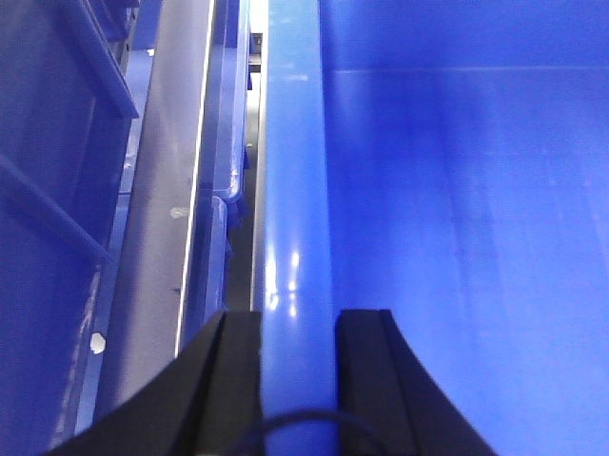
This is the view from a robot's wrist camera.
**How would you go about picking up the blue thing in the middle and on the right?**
Grip its raised rim firmly from both sides and lift slowly so it stays level and doesn't catch on anything beside it.

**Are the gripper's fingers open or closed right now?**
Partly open, straddling the blue rim

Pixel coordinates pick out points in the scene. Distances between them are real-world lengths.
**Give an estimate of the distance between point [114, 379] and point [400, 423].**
~7.5 inches

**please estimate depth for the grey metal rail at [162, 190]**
Its depth is about 10.7 inches.

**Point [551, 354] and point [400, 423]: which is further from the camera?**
It's point [551, 354].

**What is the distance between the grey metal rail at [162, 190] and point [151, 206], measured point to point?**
My estimate is 0.4 inches.

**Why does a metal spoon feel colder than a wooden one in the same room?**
Metal conducts heat away from your hand faster than wood does, so it feels colder even at the same temperature.

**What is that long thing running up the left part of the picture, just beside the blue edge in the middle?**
It looks like a grey metal rail or strip with a few small marks on it.

